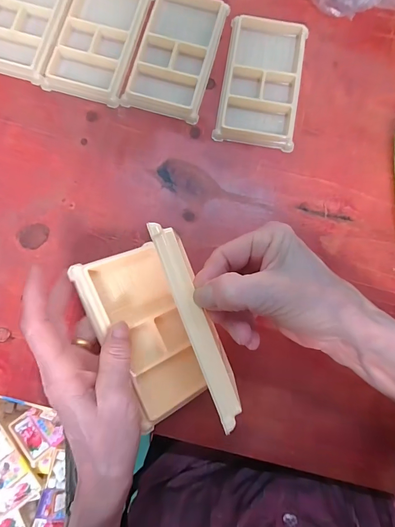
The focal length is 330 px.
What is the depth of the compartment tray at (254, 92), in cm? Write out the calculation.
Edges: (273, 19), (252, 145)
Actual size: about 12.9 cm
Size in the image = sqrt((273 - 252)^2 + (145 - 19)^2) = 128 px
Distance = focal length * actual size / size in the image = 330 * 12.9 / 128 = 33.3 cm
